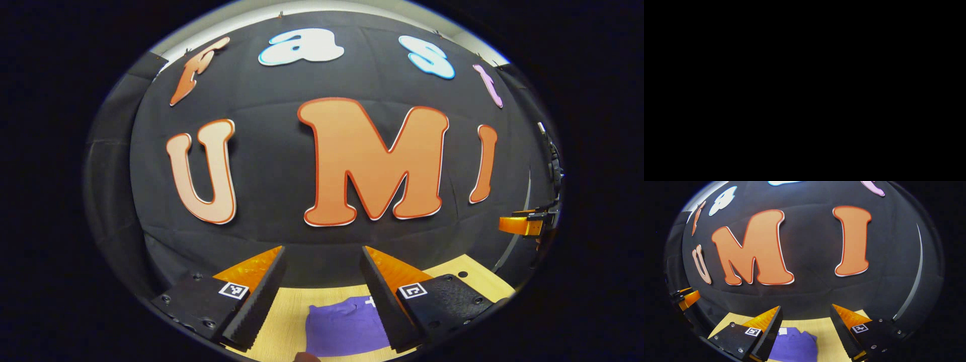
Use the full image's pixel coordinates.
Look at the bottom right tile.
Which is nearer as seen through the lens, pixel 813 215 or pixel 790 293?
pixel 813 215

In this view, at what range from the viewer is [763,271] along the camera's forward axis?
0.32 m

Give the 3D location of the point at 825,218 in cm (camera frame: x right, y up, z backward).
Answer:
(6.4, 18.1, -24.5)

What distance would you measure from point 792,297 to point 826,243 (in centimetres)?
27.4

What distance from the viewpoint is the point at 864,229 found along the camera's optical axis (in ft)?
0.83

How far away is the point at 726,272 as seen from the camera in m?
0.32

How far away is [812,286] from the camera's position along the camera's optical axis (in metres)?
0.36

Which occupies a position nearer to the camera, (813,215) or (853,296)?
(813,215)

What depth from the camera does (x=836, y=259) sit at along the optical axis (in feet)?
1.01

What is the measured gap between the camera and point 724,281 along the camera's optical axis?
13.32 inches

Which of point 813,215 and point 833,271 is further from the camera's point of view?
point 833,271

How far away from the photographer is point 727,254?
284mm

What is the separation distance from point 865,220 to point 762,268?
1.383 ft

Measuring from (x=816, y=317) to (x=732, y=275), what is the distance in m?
0.49

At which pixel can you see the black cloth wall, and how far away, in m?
(810, 256), 0.303 m

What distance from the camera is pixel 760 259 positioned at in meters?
0.30

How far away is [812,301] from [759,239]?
35.1 cm

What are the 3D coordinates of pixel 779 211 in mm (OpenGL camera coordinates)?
(-76, 208, -228)
